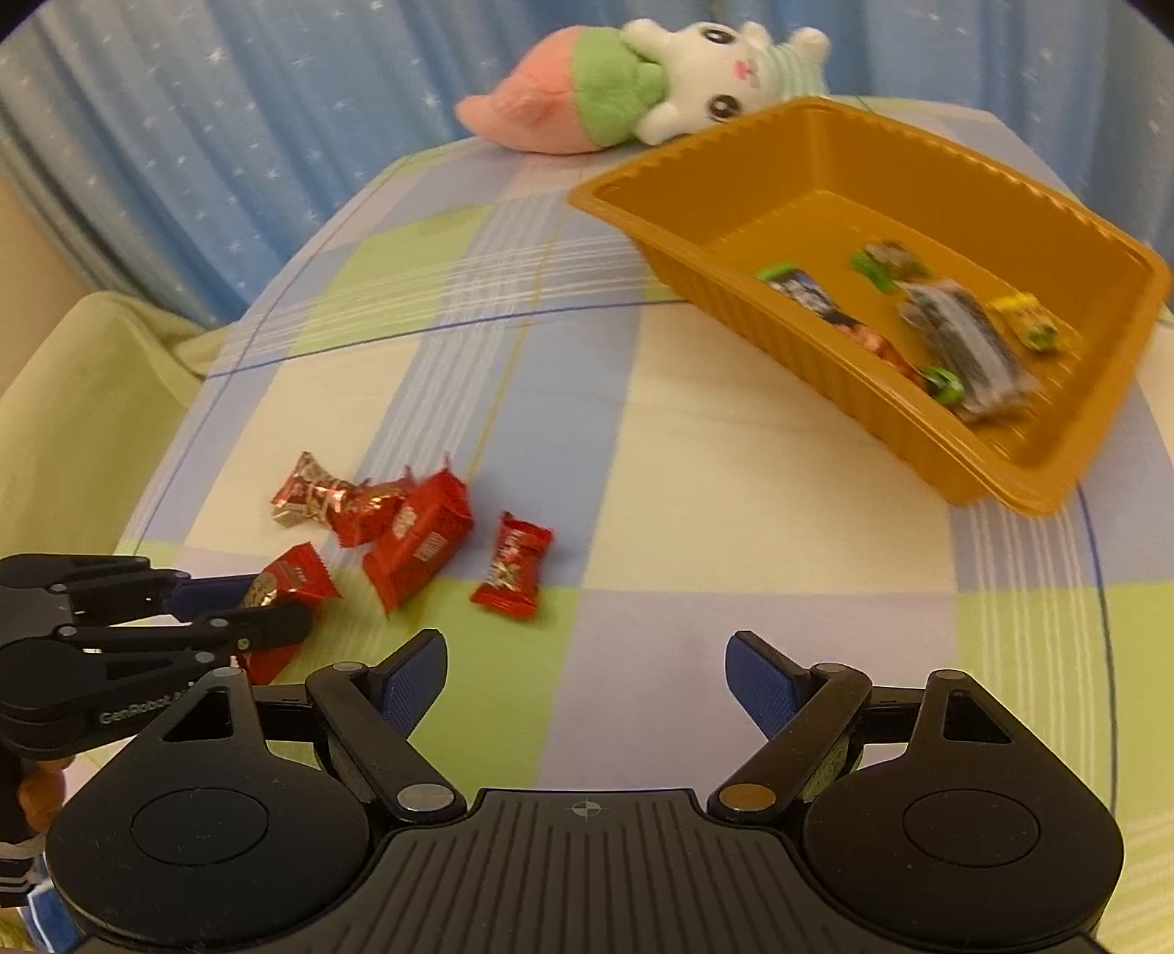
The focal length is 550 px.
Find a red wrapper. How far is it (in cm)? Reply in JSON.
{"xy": [507, 591], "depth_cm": 20.8}
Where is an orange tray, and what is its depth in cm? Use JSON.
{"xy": [805, 180], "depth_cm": 30.8}
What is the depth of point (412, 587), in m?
0.228
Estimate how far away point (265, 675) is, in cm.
20.3
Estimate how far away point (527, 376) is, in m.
0.292
